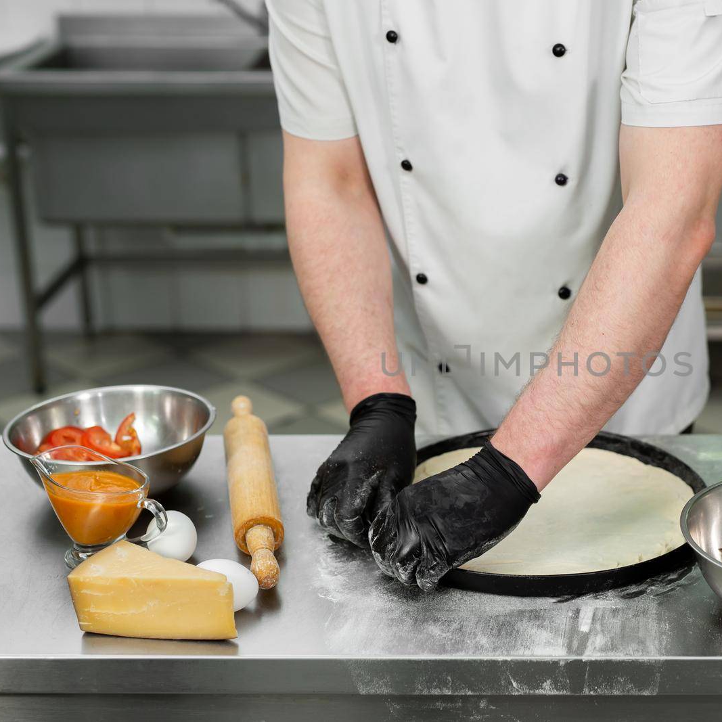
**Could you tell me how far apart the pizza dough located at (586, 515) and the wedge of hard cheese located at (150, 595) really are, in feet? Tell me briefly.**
Approximately 1.5 feet.

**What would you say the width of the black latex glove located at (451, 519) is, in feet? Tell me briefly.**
Just about 0.3 feet.

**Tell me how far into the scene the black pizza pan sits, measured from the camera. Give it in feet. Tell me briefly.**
About 5.3 feet.

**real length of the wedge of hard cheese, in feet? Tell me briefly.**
Roughly 0.5 feet.

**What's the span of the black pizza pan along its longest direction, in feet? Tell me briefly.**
Maybe 0.9 feet.

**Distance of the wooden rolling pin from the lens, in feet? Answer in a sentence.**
I'd say 5.7 feet.

